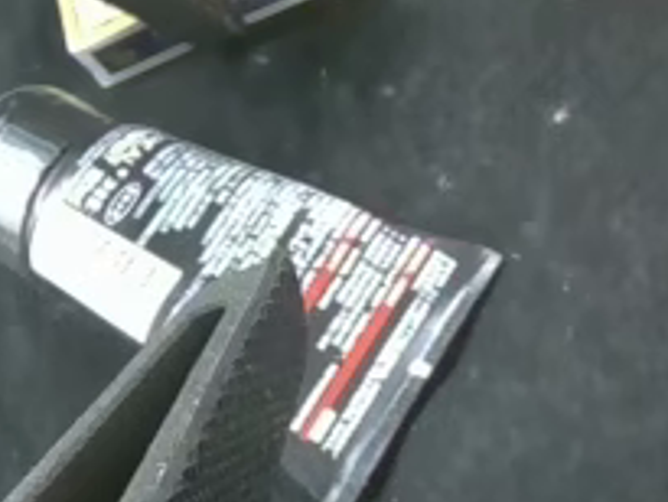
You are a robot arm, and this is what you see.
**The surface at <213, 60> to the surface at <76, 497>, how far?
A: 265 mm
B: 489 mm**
A

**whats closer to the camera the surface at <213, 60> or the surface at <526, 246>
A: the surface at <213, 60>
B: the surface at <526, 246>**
B

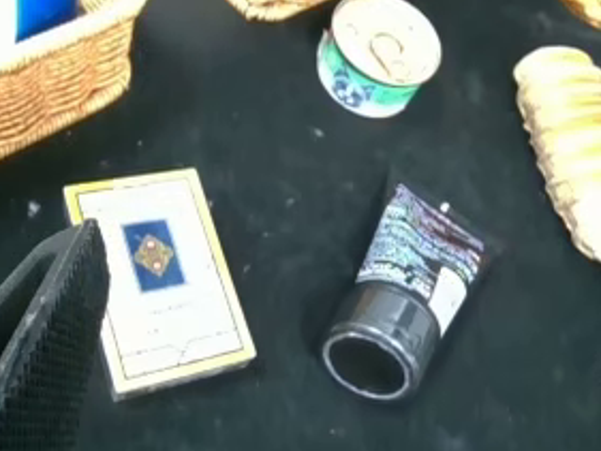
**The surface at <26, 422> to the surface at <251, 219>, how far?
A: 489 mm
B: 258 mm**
B

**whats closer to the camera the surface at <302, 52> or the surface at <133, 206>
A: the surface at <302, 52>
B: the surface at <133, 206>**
B

